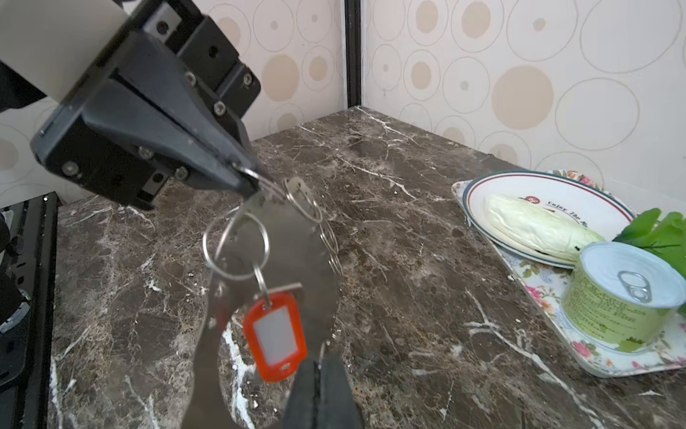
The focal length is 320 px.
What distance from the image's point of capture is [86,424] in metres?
0.279

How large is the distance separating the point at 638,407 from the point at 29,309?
2.008ft

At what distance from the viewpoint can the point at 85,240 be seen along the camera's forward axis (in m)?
0.469

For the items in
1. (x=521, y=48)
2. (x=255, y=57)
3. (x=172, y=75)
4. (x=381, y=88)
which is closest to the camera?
(x=172, y=75)

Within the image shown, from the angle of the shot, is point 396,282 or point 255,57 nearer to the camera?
point 396,282

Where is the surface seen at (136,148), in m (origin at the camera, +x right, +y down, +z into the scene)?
(-0.092, -0.027, 0.134)

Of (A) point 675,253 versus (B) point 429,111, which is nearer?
(A) point 675,253

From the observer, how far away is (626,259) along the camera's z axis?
0.328 metres

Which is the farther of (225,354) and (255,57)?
(255,57)

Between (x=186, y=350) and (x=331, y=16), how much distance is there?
0.763m

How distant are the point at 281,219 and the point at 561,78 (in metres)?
0.584

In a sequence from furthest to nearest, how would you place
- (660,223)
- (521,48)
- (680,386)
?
(521,48) → (660,223) → (680,386)

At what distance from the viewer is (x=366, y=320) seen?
1.169 ft

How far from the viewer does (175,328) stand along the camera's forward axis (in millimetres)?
352

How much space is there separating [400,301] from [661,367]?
0.223 meters

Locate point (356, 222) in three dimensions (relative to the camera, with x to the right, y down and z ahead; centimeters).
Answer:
(1.7, 0.9, 48.5)

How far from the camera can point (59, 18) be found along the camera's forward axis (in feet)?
0.381

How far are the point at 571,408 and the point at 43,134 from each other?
40.2 cm

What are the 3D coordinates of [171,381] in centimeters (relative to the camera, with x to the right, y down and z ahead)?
(-16.6, 14.9, 30.7)

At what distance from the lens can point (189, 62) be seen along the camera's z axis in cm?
16.0

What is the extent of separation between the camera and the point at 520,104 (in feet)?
1.943

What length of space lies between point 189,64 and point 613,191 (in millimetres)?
627

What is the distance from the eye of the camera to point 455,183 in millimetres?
559
